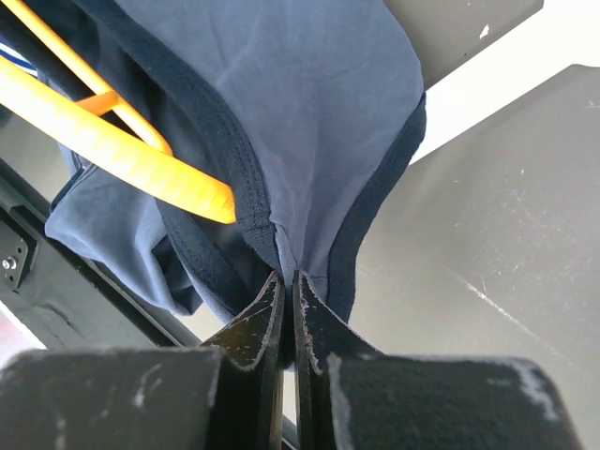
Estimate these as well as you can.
Please report the distance between the lens and the point at <122, 109>.
a. 295 millimeters b. 588 millimeters c. 1175 millimeters d. 148 millimeters
Answer:
d
How far is the point at <7, 201> from me, looking through this camera?
a. 1391 millimeters b. 382 millimeters c. 200 millimeters d. 729 millimeters
Answer:
b
how far away is the point at <579, 24> from the camera in this shot
a. 485 millimeters b. 162 millimeters c. 336 millimeters d. 233 millimeters
Answer:
b
Work out whether the point at <38, 307> or the point at <262, 318> is the more distant one.
a. the point at <38, 307> b. the point at <262, 318>
Answer:
a
At what distance from the camera does the point at <489, 282> appear?
a. 328 millimeters b. 486 millimeters c. 221 millimeters d. 149 millimeters
Answer:
c
Please report the distance between the lens and the point at <113, 344>.
a. 1003 millimeters b. 221 millimeters c. 606 millimeters d. 366 millimeters
Answer:
d
Could you tell me how far apart the point at <38, 307> and the point at <122, 109> really are?
a. 686 millimeters b. 1331 millimeters c. 353 millimeters
Answer:
c
